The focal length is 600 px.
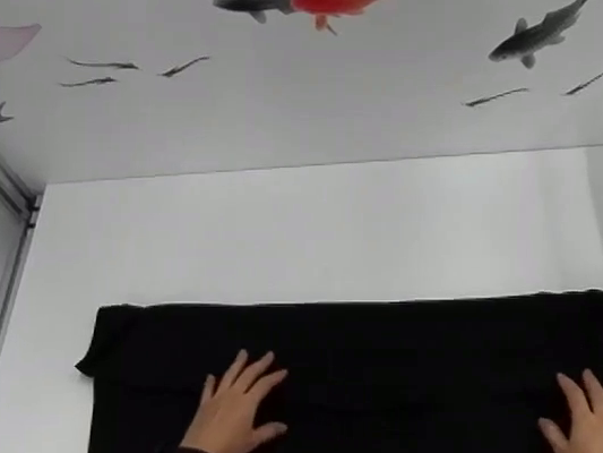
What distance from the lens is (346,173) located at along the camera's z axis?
2.882 feet

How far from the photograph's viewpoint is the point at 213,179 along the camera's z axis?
0.897 metres

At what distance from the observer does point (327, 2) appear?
0.664 metres

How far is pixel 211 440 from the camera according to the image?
1.859 ft

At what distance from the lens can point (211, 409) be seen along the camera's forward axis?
0.616 m

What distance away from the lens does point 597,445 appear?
54.0 cm

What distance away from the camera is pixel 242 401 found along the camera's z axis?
61.6cm

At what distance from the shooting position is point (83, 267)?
81.8cm

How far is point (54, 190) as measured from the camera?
91.0 cm
